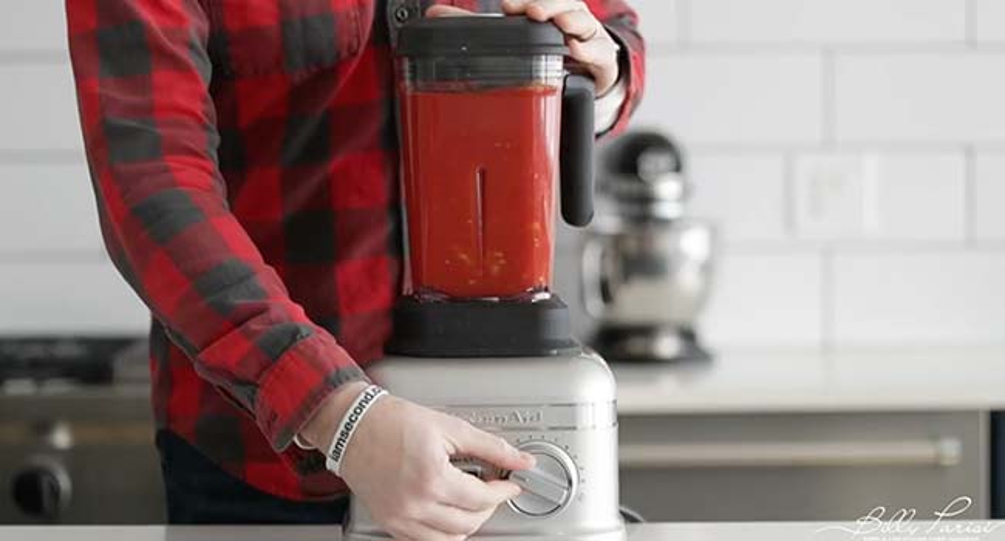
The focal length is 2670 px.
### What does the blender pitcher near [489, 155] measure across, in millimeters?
About 151 millimeters

